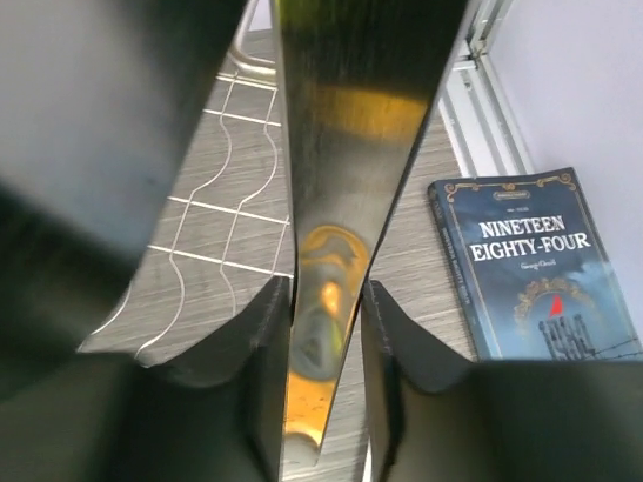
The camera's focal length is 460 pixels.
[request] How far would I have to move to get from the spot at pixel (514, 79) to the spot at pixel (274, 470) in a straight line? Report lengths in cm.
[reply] Around 49 centimetres
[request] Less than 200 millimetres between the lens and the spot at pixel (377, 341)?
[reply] Yes
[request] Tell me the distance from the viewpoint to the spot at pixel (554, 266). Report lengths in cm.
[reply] Around 38 centimetres
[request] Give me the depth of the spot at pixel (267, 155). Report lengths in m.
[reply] Around 0.42 metres
